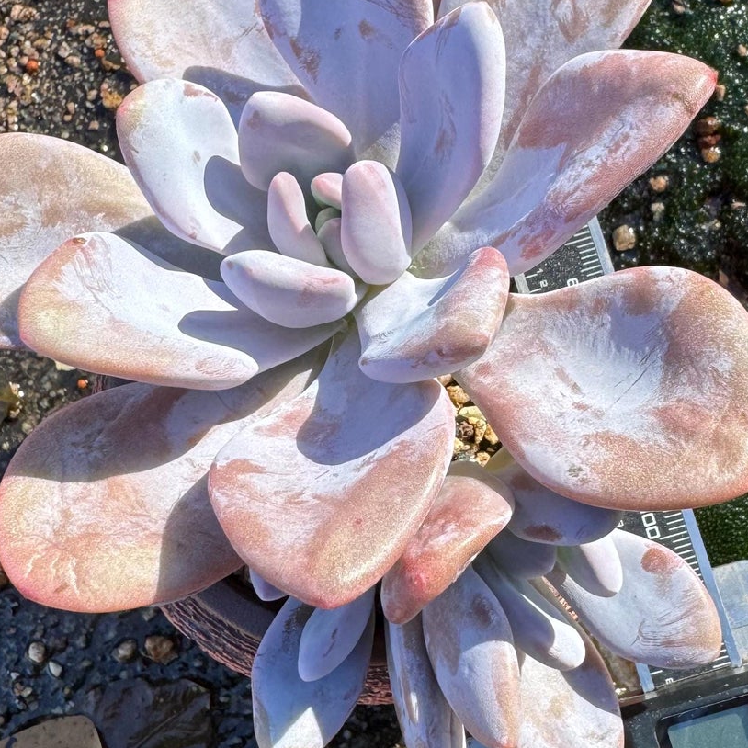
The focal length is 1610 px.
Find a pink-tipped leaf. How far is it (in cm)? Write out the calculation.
Pixel: (125, 493)
Edge pixels: (13, 582), (305, 361)
Apparent size = √((305 − 13)² + (582 − 361)²) = 366 px
Real size ≈ 5.1 cm
Depth = focal length × real size / apparent size = 1610 × 5.1 / 366 = 22.4 cm
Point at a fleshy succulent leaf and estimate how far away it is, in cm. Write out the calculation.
Pixel: (147, 320)
Edge pixels: (22, 290), (307, 352)
Apparent size = √((307 − 22)² + (352 − 290)²) = 292 px
Real size ≈ 3.9 cm
Depth = focal length × real size / apparent size = 1610 × 3.9 / 292 = 21.5 cm
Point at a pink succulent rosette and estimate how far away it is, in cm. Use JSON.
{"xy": [353, 304], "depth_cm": 22.8}
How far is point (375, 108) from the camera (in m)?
0.236
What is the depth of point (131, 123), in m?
0.220
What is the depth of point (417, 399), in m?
0.219
